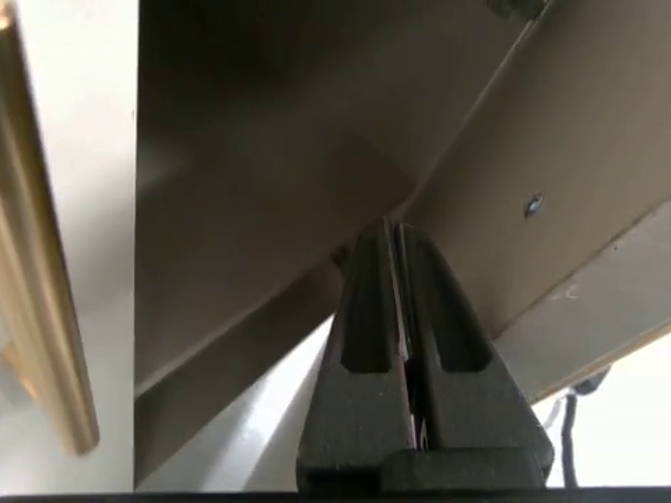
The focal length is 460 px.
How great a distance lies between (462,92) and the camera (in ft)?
1.368

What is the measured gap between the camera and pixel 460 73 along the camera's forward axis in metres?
0.411

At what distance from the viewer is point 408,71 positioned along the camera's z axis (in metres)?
0.441

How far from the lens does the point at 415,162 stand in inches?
19.54

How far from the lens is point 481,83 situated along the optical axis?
1.305 ft

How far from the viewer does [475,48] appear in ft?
1.288

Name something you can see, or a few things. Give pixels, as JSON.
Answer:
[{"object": "brown door panel", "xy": [642, 140]}, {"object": "white door", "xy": [104, 168]}, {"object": "small screw", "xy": [534, 207]}, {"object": "brass bar handle", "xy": [34, 238]}]

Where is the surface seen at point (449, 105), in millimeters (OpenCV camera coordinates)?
(110, -140, 431)

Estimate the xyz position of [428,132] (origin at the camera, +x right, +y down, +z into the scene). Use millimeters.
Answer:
(97, -123, 465)

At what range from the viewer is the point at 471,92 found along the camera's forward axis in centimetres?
40.9

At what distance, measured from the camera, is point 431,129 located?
46.1 centimetres
